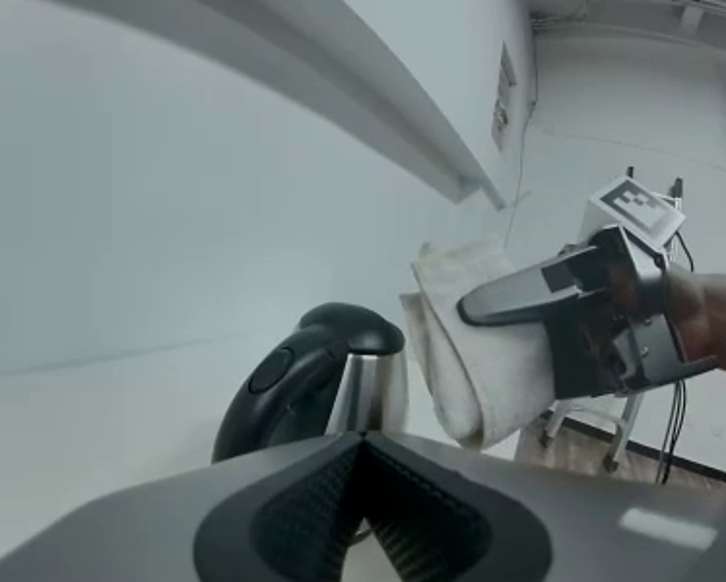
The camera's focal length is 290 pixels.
> farther from camera: the point at (206,286) or the point at (443,191)?
the point at (443,191)
> Estimate the distance between the camera and the point at (187,447). (Unit: millimetres)
approx. 299 mm
> What's the depth of the point at (412,148) in this frame in millimetres?
approx. 949 mm
> Please compute the straight-line distance between the point at (371,111) and the point at (187,447). (Unit: millimetres)
approx. 844 mm
> is the point at (371,111) nearer to camera compared to the point at (179,373)
no
